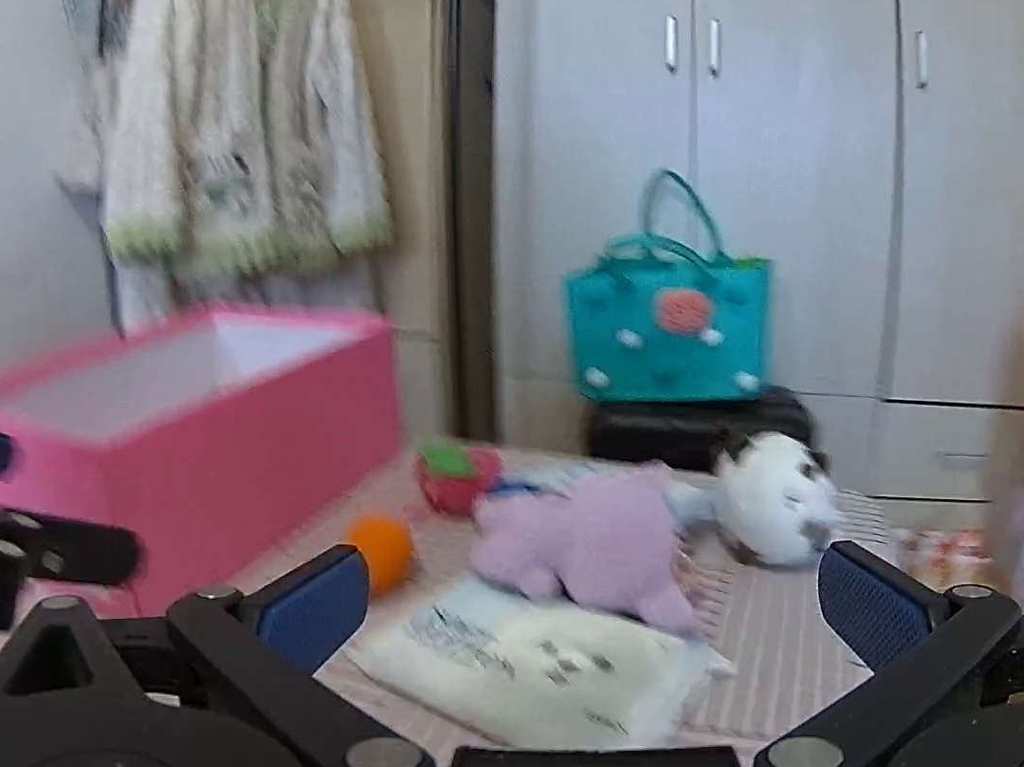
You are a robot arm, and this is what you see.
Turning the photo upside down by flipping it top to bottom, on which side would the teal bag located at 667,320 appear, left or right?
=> right
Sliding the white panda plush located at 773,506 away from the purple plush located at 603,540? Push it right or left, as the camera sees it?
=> right
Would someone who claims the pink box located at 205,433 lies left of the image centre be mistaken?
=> no
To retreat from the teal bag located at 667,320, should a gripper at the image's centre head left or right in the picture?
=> left
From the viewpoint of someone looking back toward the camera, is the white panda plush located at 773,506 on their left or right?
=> left
